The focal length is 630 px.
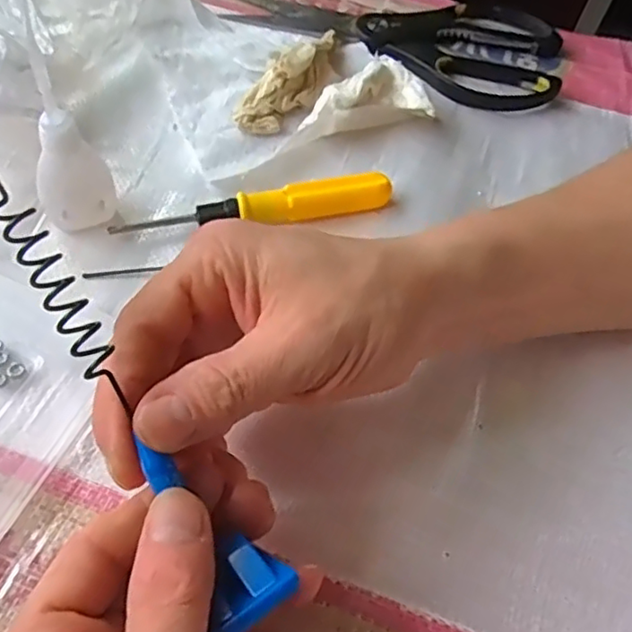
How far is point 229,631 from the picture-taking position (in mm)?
170

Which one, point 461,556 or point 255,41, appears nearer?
point 461,556

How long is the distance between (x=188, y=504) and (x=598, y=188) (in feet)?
0.69

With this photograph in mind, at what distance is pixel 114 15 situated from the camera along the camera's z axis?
1.299 feet

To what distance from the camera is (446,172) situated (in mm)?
358

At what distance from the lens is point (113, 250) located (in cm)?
31.0

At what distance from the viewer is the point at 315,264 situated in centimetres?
20.6

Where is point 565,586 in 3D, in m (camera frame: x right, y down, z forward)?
(0.093, 0.101, 0.242)

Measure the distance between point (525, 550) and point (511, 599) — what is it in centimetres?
1.9

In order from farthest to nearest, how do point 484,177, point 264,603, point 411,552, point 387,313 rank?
point 484,177 > point 411,552 > point 387,313 > point 264,603

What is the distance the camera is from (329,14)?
1.396ft

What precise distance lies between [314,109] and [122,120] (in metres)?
0.11

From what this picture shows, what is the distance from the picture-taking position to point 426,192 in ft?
1.14

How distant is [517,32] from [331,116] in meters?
0.18

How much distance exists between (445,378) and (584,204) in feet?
0.31

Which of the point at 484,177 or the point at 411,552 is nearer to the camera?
the point at 411,552

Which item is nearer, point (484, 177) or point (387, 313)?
point (387, 313)

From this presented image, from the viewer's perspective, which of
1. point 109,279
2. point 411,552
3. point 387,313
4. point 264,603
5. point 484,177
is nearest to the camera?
point 264,603

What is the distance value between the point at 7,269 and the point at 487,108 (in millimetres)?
291

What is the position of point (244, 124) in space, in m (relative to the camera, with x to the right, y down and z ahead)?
(-0.041, -0.110, 0.354)

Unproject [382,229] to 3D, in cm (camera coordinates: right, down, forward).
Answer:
(3.4, -4.6, 33.0)

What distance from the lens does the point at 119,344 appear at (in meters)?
0.20

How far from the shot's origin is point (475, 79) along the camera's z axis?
0.41 m
